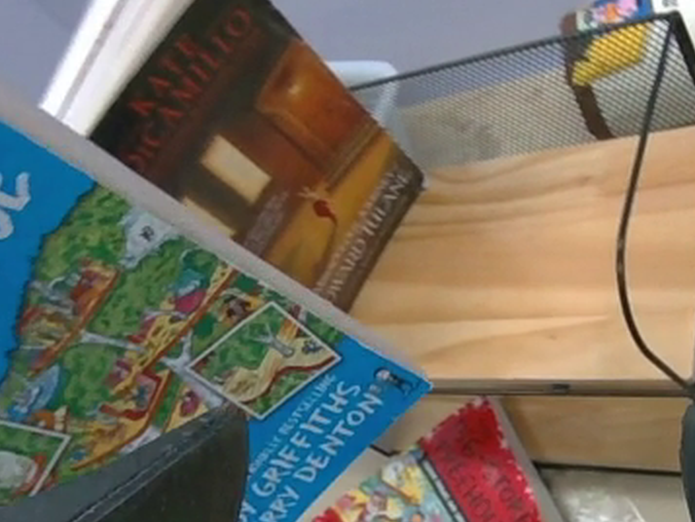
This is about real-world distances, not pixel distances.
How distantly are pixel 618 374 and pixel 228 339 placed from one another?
20.3 centimetres

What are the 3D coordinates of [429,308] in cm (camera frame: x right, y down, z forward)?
(5.0, 2.9, 46.3)

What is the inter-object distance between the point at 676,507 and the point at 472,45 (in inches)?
18.93

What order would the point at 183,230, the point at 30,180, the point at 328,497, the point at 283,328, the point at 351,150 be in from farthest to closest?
the point at 328,497 → the point at 351,150 → the point at 283,328 → the point at 183,230 → the point at 30,180

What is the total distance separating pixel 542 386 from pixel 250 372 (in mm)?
189

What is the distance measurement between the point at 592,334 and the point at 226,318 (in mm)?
210

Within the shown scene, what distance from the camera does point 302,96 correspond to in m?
0.439

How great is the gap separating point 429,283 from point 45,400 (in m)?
0.268

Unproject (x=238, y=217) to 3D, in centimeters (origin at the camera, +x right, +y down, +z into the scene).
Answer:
(-5.8, -2.3, 43.7)

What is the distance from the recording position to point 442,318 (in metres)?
0.452

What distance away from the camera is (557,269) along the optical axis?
416mm

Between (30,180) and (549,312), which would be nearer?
(30,180)

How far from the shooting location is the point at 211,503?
0.426 feet

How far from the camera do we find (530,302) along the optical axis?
41.8 cm

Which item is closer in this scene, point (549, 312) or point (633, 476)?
point (549, 312)

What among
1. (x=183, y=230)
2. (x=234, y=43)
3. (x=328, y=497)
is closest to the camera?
(x=183, y=230)

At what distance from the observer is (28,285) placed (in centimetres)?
22.9

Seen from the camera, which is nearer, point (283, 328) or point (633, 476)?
point (283, 328)

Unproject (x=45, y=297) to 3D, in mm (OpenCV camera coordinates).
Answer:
(-85, 11, 232)

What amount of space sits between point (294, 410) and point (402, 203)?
252 mm

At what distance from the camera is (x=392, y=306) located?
0.483 meters

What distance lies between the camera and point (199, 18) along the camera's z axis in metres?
0.389

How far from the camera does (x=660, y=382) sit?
347mm
